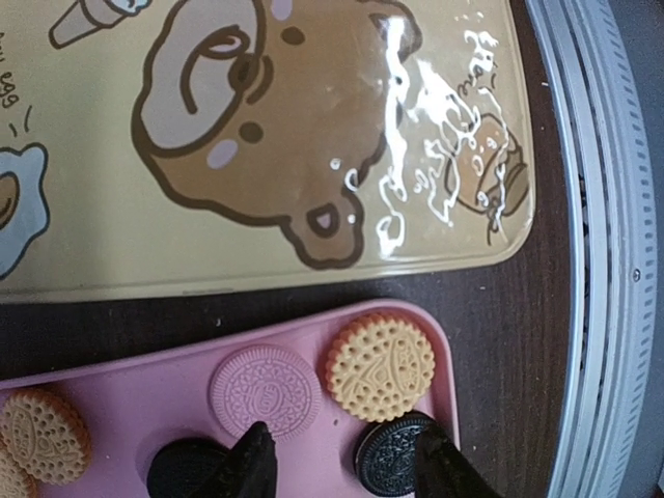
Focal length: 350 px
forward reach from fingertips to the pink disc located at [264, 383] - 0.035m.
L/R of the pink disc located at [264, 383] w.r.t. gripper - Left.
